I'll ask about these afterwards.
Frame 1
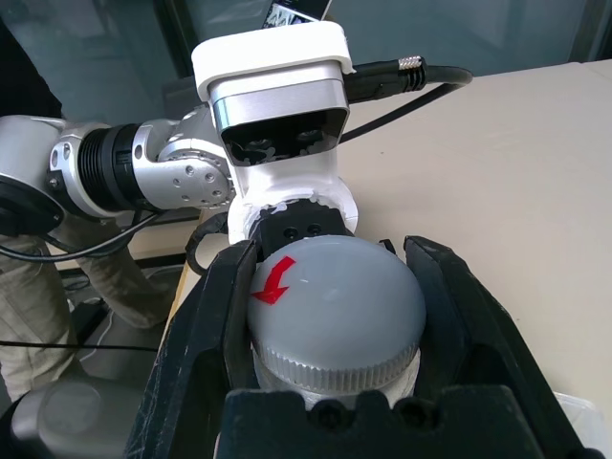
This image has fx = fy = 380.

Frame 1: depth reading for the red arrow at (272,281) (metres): 0.112
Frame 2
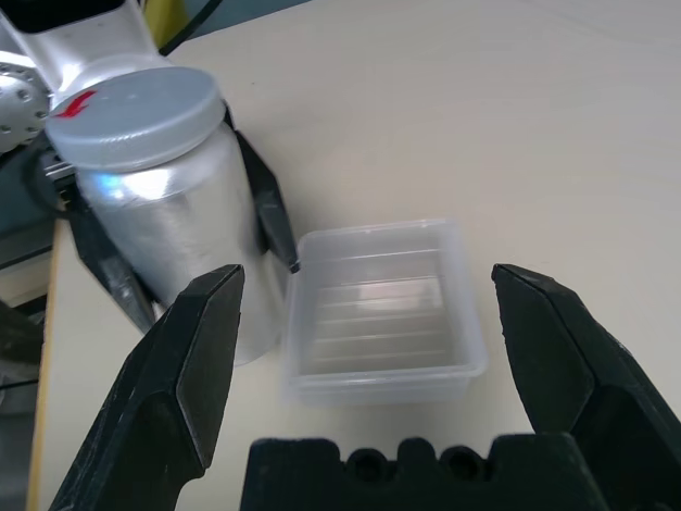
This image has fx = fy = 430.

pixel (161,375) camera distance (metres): 0.076
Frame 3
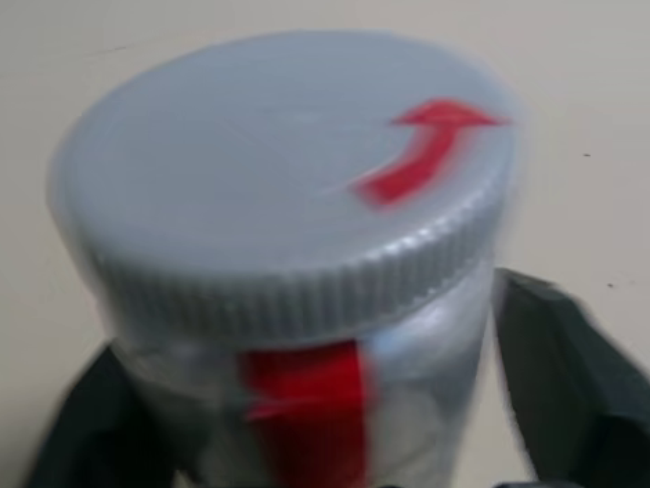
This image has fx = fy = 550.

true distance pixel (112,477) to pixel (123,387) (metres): 0.014
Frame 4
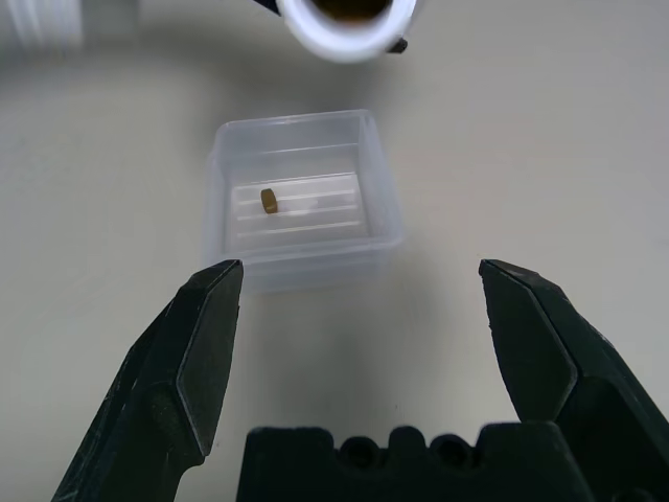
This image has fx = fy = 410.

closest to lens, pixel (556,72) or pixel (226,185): pixel (226,185)
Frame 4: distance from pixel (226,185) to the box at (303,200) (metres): 0.054
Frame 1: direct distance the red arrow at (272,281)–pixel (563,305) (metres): 0.279
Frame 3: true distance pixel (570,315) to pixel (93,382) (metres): 0.083
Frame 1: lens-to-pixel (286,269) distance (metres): 0.115
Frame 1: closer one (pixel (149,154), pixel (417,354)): pixel (417,354)
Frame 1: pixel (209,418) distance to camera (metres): 0.078
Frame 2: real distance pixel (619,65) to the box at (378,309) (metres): 0.353
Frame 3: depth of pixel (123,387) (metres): 0.087
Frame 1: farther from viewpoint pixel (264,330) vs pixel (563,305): pixel (563,305)
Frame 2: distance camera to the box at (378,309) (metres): 0.277
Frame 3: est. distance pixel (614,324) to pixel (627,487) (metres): 0.122
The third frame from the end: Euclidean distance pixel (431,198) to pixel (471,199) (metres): 0.030
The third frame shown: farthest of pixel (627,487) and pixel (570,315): pixel (570,315)
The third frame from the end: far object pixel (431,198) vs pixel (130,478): pixel (431,198)
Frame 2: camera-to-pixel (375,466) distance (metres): 0.063
